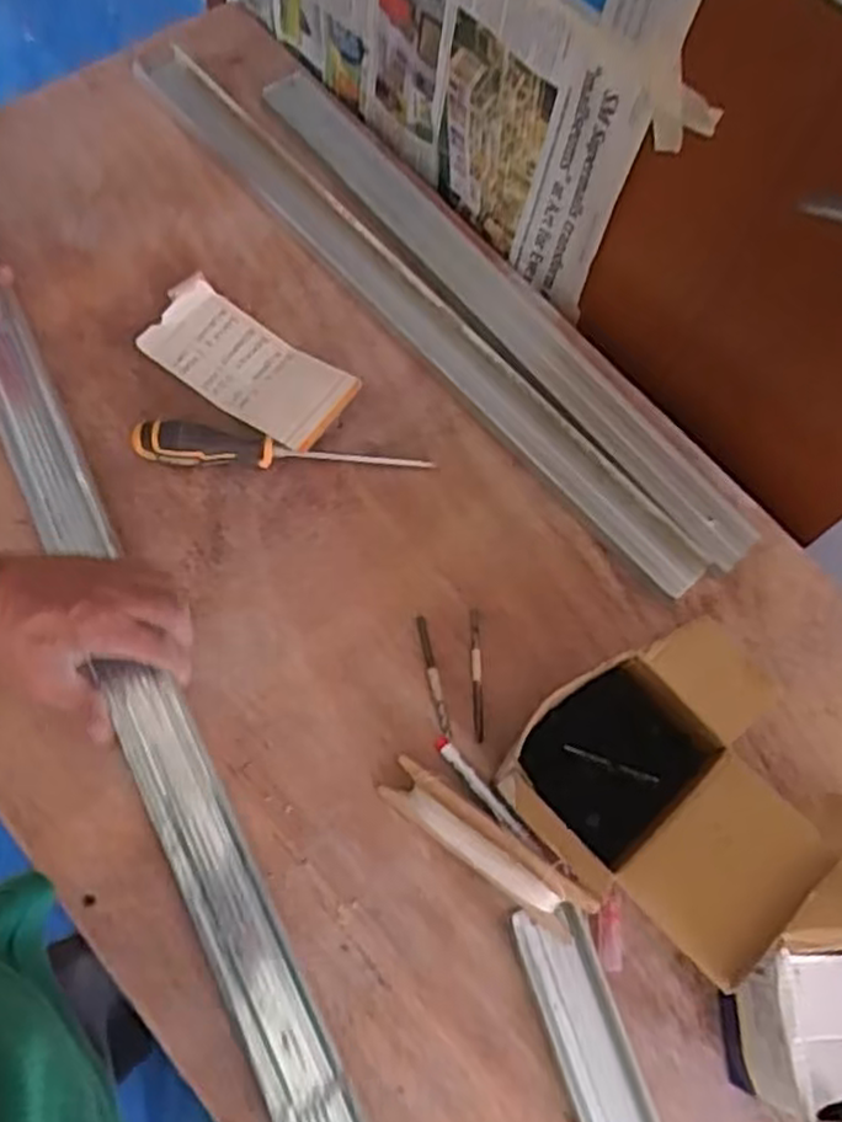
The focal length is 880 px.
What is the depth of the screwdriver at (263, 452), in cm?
69.8
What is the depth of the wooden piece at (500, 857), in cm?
60.9
